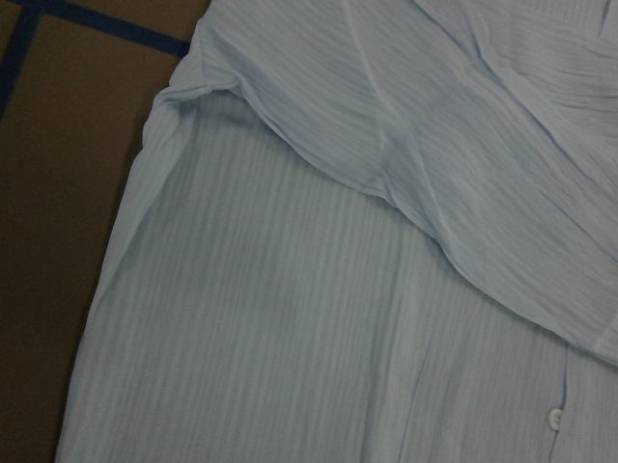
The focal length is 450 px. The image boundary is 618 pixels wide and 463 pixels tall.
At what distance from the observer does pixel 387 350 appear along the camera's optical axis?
0.795ft

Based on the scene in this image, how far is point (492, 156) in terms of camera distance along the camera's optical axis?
272mm

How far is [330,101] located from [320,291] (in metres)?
0.106

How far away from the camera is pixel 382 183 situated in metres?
0.254

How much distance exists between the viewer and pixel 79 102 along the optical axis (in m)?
0.223

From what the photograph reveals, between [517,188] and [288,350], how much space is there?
0.554 ft

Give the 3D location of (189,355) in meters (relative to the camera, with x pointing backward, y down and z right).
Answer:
(-0.218, 0.059, -0.058)

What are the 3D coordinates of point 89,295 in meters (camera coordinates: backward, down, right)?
(-0.212, 0.029, -0.104)

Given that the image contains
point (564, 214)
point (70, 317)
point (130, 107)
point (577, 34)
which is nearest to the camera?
point (70, 317)

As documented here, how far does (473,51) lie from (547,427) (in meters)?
0.232

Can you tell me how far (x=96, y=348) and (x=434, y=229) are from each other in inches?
7.27

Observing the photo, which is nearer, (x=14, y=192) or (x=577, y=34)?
(x=14, y=192)

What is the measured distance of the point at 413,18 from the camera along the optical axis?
27.8 centimetres

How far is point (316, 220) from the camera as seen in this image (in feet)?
0.800

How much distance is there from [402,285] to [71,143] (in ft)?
0.608

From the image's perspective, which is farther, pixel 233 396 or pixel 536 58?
pixel 536 58

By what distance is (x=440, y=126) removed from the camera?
0.267 metres

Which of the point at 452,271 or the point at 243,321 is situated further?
the point at 452,271

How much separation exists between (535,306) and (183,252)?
205 mm

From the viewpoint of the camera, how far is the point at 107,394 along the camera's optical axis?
0.673 feet

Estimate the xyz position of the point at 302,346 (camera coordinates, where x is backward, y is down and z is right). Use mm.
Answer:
(-232, 58, -3)

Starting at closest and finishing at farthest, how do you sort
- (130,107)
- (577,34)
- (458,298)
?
(130,107) → (458,298) → (577,34)

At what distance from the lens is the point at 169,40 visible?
240 millimetres
